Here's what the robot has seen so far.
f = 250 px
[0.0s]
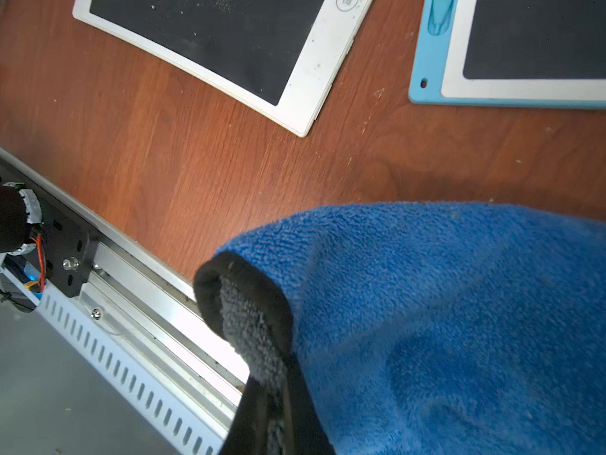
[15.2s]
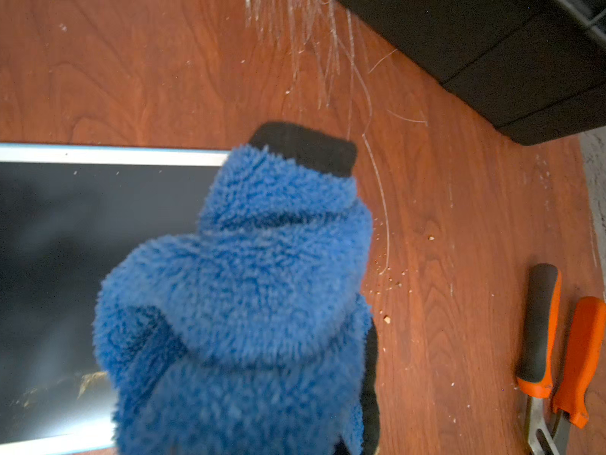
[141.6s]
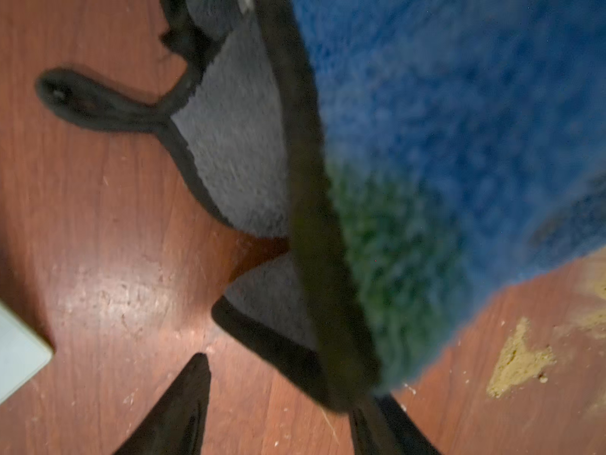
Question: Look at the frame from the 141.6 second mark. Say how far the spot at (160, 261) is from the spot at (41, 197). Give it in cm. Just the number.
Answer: 4.8

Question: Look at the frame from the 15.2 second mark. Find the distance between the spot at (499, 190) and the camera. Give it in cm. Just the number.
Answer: 27.1

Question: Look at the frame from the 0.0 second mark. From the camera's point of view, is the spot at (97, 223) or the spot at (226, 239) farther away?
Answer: spot at (97, 223)

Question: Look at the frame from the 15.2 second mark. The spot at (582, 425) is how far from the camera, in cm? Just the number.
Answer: 24.8

